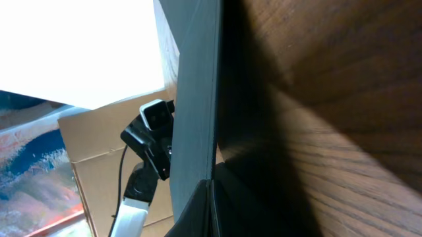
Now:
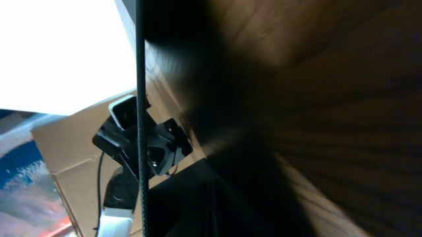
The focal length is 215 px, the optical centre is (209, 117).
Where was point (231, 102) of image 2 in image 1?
[262, 120]
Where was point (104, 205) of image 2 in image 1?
[124, 195]
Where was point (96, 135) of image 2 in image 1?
[124, 131]
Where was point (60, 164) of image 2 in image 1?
[80, 154]
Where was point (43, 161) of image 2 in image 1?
[65, 150]
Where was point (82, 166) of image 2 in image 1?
[100, 158]
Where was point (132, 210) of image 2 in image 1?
[148, 203]
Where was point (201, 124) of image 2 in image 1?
[227, 132]
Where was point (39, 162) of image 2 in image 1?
[62, 150]
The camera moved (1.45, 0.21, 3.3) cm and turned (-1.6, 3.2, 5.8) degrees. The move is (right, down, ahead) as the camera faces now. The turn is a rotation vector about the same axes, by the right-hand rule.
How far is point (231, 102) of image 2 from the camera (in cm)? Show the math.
In image 1: (262, 120)
Lens distortion: small
With the camera's turn undone = (262, 120) rotated by (1.6, -3.2, -5.8) degrees = (249, 109)
Shift in x = 249 - 231 = 18 px
Pixels from centre = 249 - 209 = 40 px
Depth = (focal length * move right - pixels from centre * move ahead) / shift = (215 * 1.45 - 40 * 3.3) / 18 = (311.75 - 132) / 18 = 179.75 / 18 = 10.0 cm
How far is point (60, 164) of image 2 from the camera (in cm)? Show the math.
In image 1: (80, 154)
Lens distortion: small
With the camera's turn undone = (80, 154) rotated by (1.6, -3.2, -5.8) degrees = (68, 163)
Shift in x = 68 - 60 = 8 px, too small to triangulate
Depth by eye: about 91.3 cm
